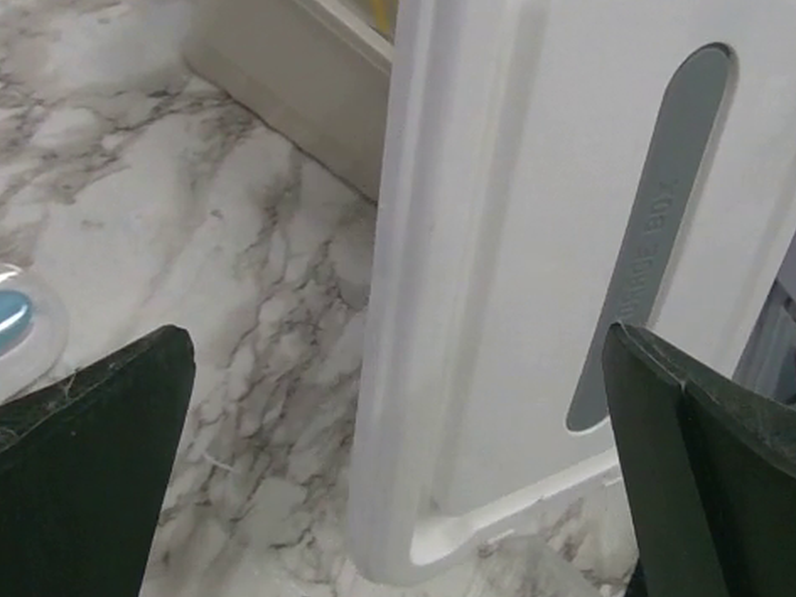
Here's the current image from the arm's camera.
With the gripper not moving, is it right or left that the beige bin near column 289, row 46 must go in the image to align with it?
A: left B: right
B: right

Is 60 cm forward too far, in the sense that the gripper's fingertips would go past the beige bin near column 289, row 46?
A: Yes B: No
A: Yes

